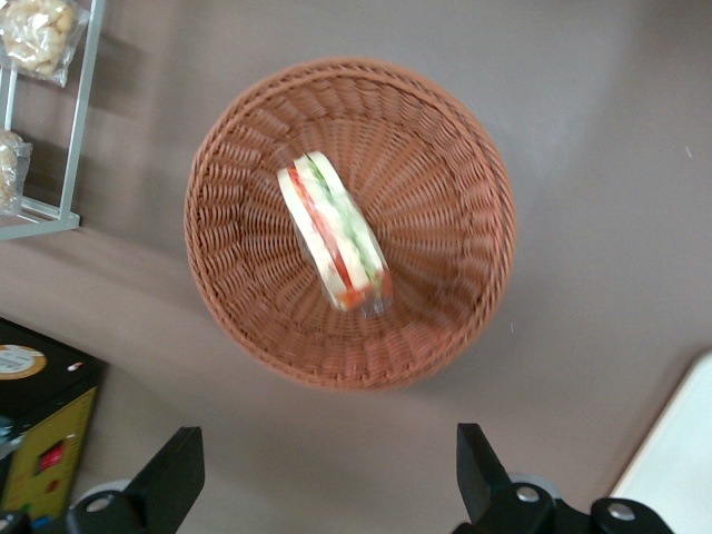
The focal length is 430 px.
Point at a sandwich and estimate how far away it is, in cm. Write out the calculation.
Pixel: (335, 233)
Edges: (306, 250), (365, 221)
Size in pixels = sqrt((365 - 306)^2 + (250 - 221)^2) = 66 px
True size: about 5.1 cm
Depth = focal length * true size / size in pixels = 430 * 5.1 / 66 = 33.2 cm
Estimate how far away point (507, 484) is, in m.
0.112
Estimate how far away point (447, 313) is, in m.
0.409
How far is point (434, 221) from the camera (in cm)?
41.1
